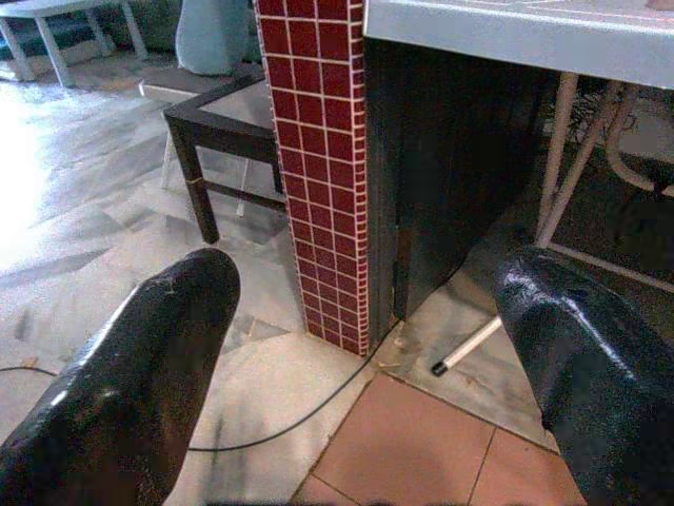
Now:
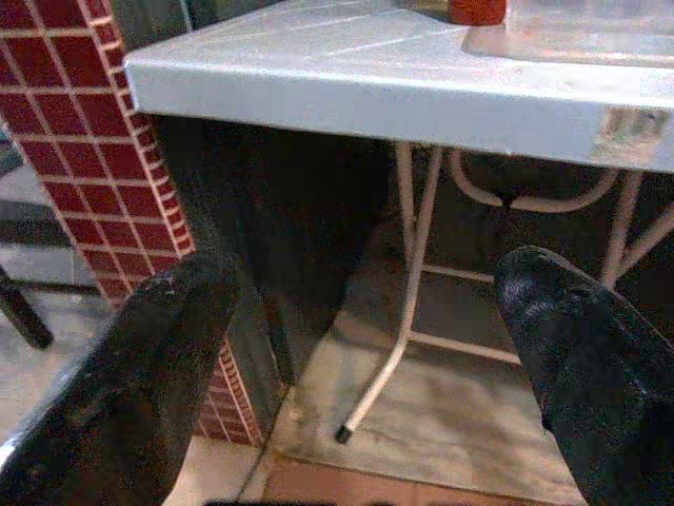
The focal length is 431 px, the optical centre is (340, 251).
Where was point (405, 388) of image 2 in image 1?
[505, 349]
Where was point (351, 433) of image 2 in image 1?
[446, 370]
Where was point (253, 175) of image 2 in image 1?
[424, 115]
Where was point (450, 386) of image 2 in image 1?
hidden
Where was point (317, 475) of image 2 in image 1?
[409, 394]
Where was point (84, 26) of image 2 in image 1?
out of view
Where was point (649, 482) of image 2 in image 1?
on the gripper
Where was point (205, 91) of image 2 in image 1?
[422, 25]
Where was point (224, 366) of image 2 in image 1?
[359, 273]
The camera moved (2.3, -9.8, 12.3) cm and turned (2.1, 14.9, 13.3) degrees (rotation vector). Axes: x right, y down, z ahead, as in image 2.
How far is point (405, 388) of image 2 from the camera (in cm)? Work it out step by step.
In image 1: (505, 349)
Lens distortion: small
Corrected for the turn = (505, 349) rotated by (-2.1, -14.9, -13.3) degrees = (406, 333)
Shift in y = 333 − 388 = -55 px
Pixels from centre = 333 − 251 = 82 px
Depth = (focal length × move down − pixels from centre × move ahead) / shift = (431 × (-9.8) − 82 × 12.3) / (-55) = (-4223.8 − 1008.6) / (-55) = -5232.4 / (-55) = 95.1 cm
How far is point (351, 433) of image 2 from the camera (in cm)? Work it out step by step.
In image 1: (446, 370)
Lens distortion: small
Corrected for the turn = (446, 370) rotated by (-2.1, -14.9, -13.3) degrees = (359, 368)
Shift in y = 368 − 433 = -65 px
Pixels from centre = 368 − 251 = 117 px
Depth = (focal length × move down − pixels from centre × move ahead) / shift = (431 × (-9.8) − 117 × 12.3) / (-65) = (-4223.8 − 1439.1) / (-65) = -5662.9 / (-65) = 87.1 cm
